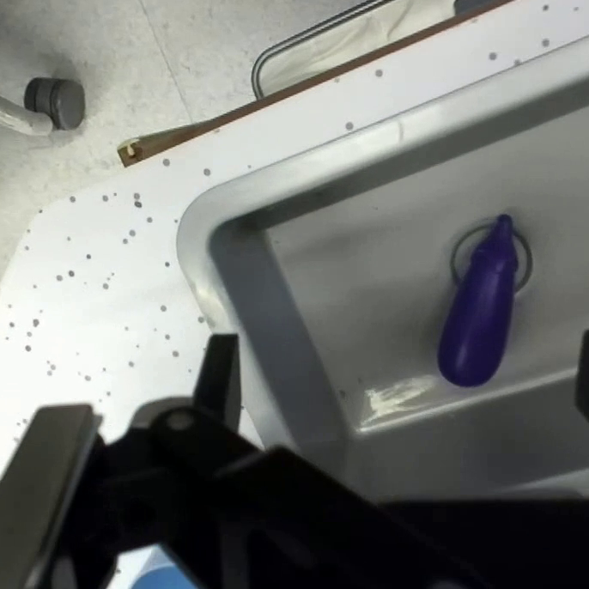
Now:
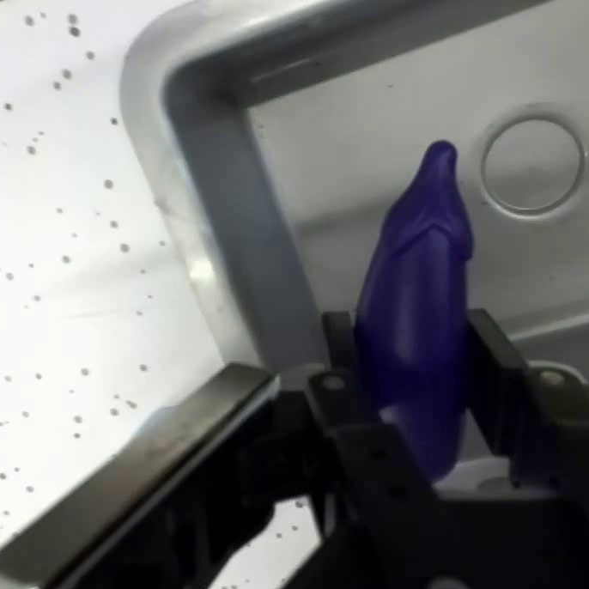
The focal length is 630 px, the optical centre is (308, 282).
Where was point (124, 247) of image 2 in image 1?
[175, 353]
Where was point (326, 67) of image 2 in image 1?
[319, 200]
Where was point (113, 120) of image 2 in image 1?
[167, 263]
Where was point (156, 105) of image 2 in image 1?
[203, 252]
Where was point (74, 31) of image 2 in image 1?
[137, 204]
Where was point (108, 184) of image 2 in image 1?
[163, 308]
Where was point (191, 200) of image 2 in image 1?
[225, 319]
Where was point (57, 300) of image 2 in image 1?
[124, 393]
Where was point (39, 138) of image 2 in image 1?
[111, 277]
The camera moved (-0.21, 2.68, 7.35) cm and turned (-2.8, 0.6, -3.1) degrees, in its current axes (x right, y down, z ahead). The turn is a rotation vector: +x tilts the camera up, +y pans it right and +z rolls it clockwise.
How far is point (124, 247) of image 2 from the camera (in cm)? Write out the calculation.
Same point in image 1: (175, 353)
Lens distortion: small
With the camera's turn undone = (175, 353) rotated by (2.8, -0.6, 3.1) degrees = (166, 315)
Shift in y = 315 − 247 = 68 px
Pixels from centre = 315 − 282 = 33 px
Depth = (focal length × move down − pixels from centre × move ahead) / shift = (630 × 2.68 − 33 × 7.35) / 68 = (1688.4 − 242.55) / 68 = 1445.85 / 68 = 21.3 cm
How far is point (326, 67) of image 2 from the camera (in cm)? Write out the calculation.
Same point in image 1: (319, 200)
Lens distortion: small
With the camera's turn undone = (319, 200) rotated by (2.8, -0.6, 3.1) degrees = (318, 169)
Shift in y = 169 − 67 = 102 px
Pixels from centre = 169 − 282 = -113 px
Depth = (focal length × move down − pixels from centre × move ahead) / shift = (630 × 2.68 − (-113) × 7.35) / 102 = (1688.4 − (-830.55)) / 102 = 2518.95 / 102 = 24.7 cm
